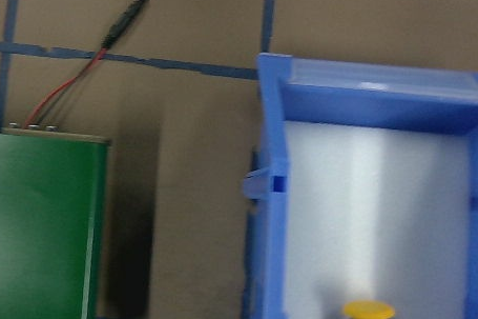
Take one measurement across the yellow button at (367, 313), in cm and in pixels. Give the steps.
Physical span ≈ 3.7 cm
Endpoints: (344, 313), (394, 313)
Apparent span = 394 - 344 = 50 px
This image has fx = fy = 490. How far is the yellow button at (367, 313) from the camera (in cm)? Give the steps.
Depth = focal length * physical span / apparent span = 490 * 3.7 / 50 = 36.3 cm
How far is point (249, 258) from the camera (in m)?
0.438
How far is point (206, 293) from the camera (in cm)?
43.7
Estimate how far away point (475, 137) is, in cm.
40.6
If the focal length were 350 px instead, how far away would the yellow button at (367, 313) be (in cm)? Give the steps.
Depth = focal length * physical span / apparent span = 350 * 3.7 / 50 = 25.9 cm
